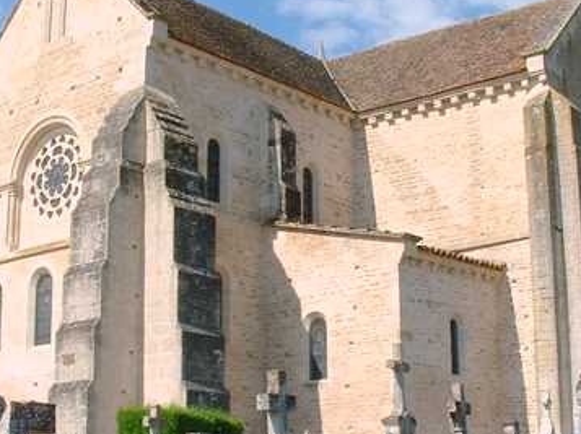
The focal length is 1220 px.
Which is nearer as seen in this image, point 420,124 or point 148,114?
point 148,114

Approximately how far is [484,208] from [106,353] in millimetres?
11165

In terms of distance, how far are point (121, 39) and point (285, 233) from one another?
20.1ft

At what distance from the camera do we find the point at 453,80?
3292cm

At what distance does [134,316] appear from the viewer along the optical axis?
26016mm

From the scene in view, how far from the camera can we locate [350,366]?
27576mm

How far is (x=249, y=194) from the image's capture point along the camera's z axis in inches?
1200

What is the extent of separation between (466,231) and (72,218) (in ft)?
34.9

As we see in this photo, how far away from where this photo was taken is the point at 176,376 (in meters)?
25.2

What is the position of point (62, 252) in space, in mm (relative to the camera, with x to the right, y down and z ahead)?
(-5398, 847, 28862)

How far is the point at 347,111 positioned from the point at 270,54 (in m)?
2.71

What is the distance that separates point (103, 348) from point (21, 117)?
8.58 meters

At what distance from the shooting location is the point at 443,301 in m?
28.4

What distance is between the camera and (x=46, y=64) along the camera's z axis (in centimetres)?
3093

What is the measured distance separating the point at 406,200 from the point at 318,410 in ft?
24.9

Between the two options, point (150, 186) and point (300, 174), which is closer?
point (150, 186)

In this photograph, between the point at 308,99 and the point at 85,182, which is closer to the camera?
the point at 85,182

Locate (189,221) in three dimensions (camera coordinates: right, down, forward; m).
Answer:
(-2.19, 0.10, 26.39)

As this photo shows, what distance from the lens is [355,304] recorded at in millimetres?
27698

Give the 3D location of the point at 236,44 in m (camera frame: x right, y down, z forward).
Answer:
(-1.44, -4.62, 32.49)

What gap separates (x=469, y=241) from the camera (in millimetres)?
31335
